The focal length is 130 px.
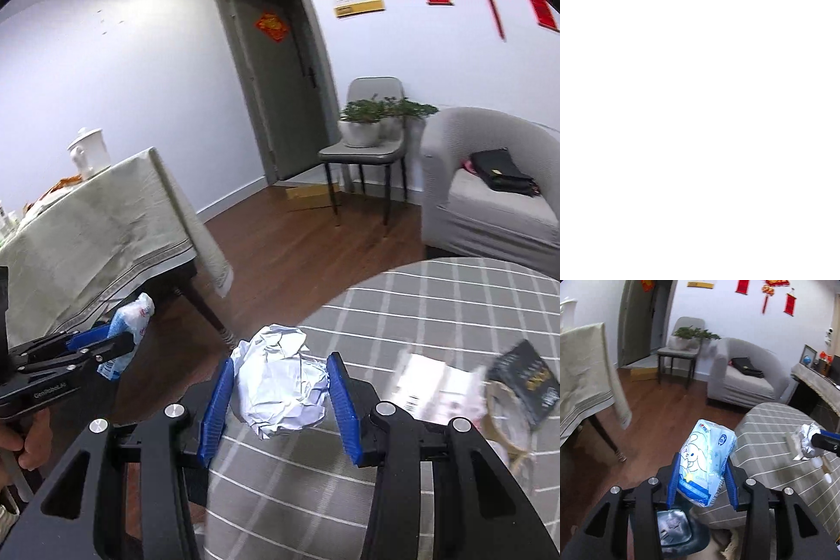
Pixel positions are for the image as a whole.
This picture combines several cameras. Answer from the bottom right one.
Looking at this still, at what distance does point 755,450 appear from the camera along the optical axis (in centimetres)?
23.6

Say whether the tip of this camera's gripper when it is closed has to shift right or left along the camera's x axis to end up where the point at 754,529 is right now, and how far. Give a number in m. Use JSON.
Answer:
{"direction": "right", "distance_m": 0.023}

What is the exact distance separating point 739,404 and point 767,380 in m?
0.423

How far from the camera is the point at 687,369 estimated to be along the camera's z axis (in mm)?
1696

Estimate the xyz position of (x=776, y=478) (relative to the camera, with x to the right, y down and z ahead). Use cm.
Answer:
(13.7, 10.4, 19.0)

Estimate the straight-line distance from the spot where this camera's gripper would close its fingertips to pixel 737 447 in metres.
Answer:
0.143

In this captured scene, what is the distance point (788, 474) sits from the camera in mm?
199

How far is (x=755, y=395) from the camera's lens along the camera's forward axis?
43.08 inches

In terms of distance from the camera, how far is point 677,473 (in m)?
0.098

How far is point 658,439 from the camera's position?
86.9 centimetres

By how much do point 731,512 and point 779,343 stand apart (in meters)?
1.812

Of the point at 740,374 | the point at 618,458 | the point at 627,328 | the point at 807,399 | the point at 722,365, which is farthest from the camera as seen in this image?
the point at 627,328

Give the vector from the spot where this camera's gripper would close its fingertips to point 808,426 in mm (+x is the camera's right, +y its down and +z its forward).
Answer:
(155, -29, 13)

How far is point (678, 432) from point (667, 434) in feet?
0.265

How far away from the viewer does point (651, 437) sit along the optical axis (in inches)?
34.31

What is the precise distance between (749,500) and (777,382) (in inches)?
48.74

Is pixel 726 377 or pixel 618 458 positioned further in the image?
pixel 726 377

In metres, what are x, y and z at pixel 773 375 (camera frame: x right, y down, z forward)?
(0.711, -0.433, 1.096)

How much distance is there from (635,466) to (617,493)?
0.741 m

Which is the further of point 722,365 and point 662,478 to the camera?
point 722,365

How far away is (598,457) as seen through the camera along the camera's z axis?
2.117 feet

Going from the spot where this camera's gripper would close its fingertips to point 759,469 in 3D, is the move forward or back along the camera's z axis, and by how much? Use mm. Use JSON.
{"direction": "forward", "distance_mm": 73}

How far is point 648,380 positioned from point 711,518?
1629mm

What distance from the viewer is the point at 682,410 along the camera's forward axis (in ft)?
3.836

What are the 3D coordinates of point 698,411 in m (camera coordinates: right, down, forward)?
(-0.011, -0.077, 1.198)

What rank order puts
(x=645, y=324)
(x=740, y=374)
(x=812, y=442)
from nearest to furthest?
(x=812, y=442), (x=740, y=374), (x=645, y=324)

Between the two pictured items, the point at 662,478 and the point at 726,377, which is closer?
the point at 662,478
